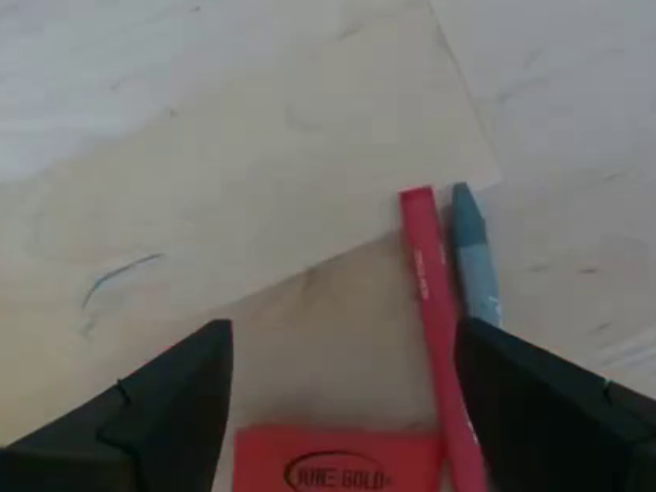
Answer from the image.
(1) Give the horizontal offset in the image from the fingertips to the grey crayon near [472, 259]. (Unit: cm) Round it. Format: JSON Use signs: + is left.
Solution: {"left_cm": -3}
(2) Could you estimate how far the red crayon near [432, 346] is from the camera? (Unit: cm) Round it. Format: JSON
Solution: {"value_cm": 12}
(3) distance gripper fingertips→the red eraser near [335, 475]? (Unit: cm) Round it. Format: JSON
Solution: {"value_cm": 4}
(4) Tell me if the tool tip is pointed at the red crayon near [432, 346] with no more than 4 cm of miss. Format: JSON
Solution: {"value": true}
